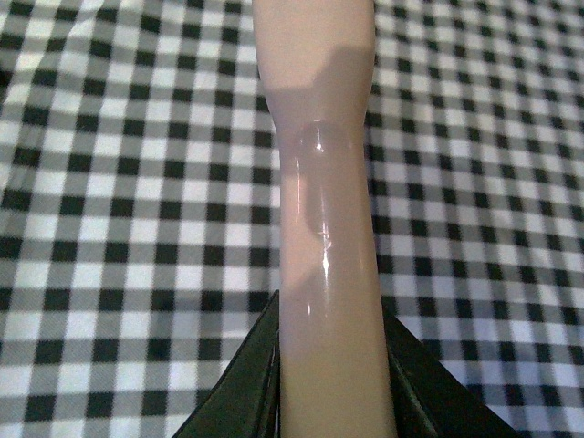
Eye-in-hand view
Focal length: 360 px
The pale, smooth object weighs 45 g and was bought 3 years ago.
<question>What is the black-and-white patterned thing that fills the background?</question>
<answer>It looks like a checkered cloth.</answer>
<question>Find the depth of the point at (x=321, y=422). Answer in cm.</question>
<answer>6.9 cm</answer>
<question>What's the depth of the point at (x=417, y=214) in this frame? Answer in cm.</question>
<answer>19.2 cm</answer>
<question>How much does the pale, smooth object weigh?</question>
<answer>The pale, smooth object weighs 45 g.</answer>
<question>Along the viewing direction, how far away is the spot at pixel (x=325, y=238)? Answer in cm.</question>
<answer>8.1 cm</answer>
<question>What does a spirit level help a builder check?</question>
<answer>It helps check whether a surface is perfectly horizontal or vertical.</answer>
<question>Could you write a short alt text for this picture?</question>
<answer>A smooth, pale beige handle-like object between black gripper fingers, above a black-and-white checkered cloth.</answer>
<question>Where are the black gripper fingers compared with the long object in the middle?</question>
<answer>On either side of its lower end</answer>
